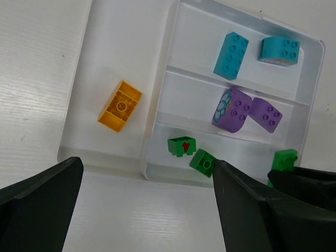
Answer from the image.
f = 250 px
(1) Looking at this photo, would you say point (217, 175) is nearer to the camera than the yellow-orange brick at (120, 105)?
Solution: Yes
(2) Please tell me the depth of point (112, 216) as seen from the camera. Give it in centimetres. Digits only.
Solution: 36.0
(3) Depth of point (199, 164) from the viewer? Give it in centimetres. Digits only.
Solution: 38.1
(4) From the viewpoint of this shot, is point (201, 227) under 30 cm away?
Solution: No
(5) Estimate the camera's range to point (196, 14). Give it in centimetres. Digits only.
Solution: 38.0
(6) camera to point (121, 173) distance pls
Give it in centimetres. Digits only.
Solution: 35.6
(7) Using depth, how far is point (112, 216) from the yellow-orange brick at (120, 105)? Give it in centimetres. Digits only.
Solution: 16.6
